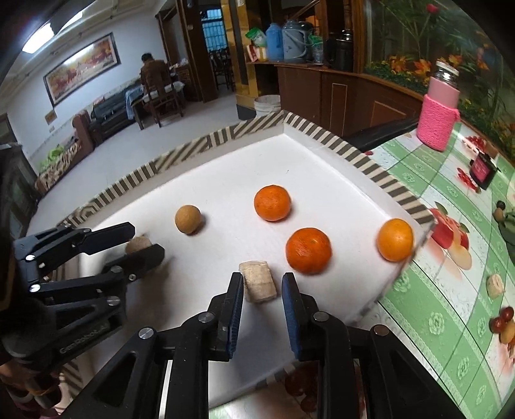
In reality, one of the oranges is thirty-one millimetres wide.
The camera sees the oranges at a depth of one hundred fifty-six millimetres.
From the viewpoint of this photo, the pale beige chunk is one hundred twenty millimetres away.
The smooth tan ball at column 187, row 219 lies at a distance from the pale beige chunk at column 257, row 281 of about eighty millimetres.
